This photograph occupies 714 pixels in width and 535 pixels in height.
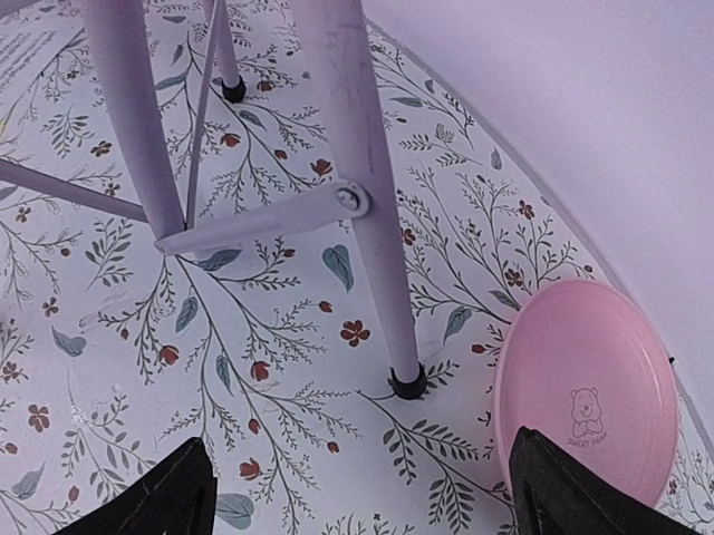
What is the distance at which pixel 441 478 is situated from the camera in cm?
19.5

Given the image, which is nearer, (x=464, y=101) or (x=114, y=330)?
(x=114, y=330)

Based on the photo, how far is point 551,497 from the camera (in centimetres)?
7.3

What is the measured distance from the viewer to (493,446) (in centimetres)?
21.1

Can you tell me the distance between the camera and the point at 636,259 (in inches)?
11.95

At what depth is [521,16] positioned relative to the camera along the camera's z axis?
0.942 ft

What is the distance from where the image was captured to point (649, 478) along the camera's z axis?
0.200 meters

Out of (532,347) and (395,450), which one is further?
(532,347)

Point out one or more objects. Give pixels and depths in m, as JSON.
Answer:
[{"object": "pink round plate", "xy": [586, 390], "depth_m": 0.238}]

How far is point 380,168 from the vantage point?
87mm

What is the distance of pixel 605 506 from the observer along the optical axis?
5.3cm

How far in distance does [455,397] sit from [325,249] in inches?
4.94

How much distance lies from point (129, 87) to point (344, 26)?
86 millimetres

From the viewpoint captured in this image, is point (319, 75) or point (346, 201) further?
point (346, 201)

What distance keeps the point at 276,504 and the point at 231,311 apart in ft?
0.367

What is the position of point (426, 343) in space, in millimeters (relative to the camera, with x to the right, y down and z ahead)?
(43, 49, 232)

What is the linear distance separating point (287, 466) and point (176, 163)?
21.5 centimetres

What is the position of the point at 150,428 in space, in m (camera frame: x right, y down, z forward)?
(-0.112, 0.088, 0.170)
